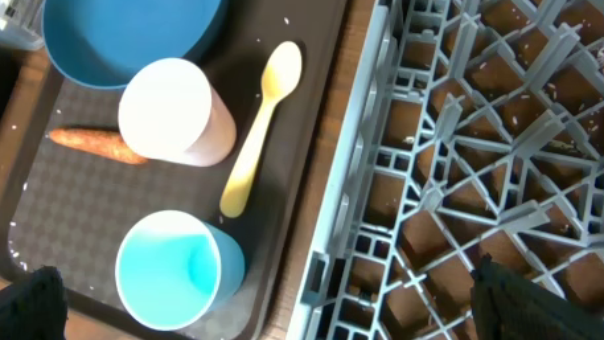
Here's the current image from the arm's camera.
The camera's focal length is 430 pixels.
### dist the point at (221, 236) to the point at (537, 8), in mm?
Approximately 296 mm.

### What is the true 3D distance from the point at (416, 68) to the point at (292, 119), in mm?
Approximately 110 mm.

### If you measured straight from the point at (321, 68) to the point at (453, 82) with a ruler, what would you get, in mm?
Approximately 107 mm.

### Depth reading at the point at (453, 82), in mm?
Approximately 344 mm.

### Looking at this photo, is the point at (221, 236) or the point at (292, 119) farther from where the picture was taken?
The point at (292, 119).

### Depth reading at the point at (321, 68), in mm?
Approximately 373 mm.

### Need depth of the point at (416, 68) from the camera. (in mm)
Approximately 353 mm.

